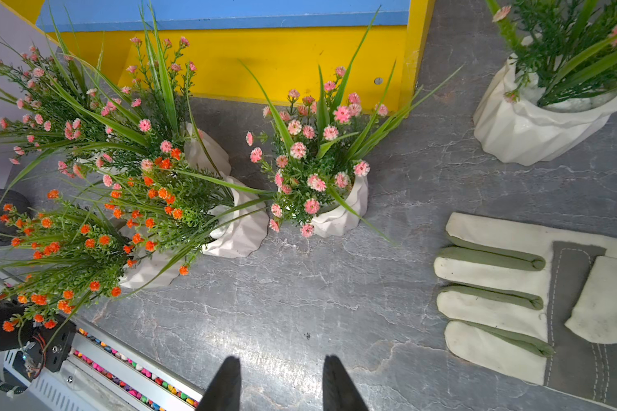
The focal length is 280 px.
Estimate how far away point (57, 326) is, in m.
0.435
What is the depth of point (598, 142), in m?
0.264
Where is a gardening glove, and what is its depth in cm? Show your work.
Pixel: (553, 303)
Opposite edges: (541, 384), (580, 232)
Size in the image = √((580 − 541)² + (384 − 232)²) = 157 px
Actual size ≈ 13.2 cm
Distance = focal length × actual size ÷ size in the image = 280 × 13.2 ÷ 157 = 23.5 cm
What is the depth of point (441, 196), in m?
0.300
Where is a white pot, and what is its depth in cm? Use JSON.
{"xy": [335, 221], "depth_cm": 26.6}
